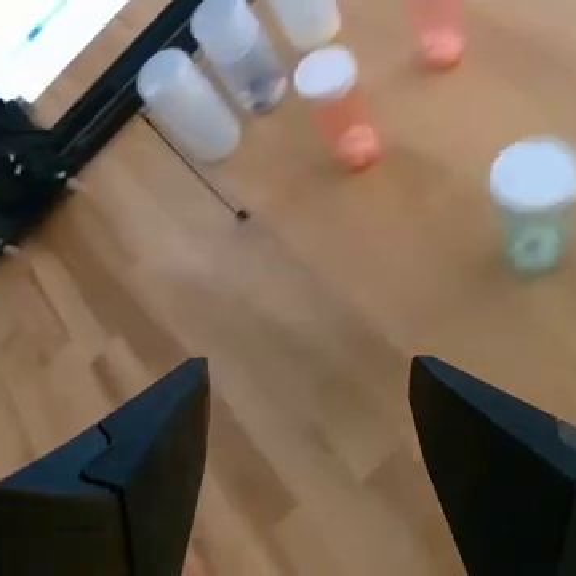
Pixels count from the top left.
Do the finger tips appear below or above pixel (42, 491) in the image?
above
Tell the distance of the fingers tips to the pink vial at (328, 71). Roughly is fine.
~16 cm
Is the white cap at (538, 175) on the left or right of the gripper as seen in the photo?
right
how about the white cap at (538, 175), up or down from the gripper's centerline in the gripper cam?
up
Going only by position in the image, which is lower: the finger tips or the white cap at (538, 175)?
the finger tips
